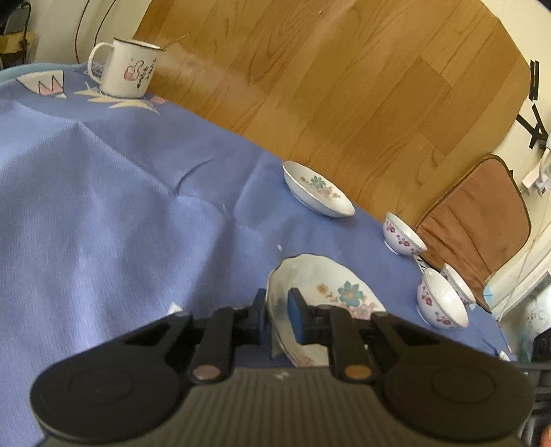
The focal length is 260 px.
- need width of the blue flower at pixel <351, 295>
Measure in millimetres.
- Around 17 millimetres, I'd say.
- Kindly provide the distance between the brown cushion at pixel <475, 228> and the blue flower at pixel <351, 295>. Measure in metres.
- Straight line: 0.518 metres.
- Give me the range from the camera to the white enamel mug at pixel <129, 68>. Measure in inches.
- 9.8 inches from the camera.
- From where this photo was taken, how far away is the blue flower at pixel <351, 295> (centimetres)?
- Depth: 17.5 centimetres.
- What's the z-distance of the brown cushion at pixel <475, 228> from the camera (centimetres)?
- It's about 48.4 centimetres away.
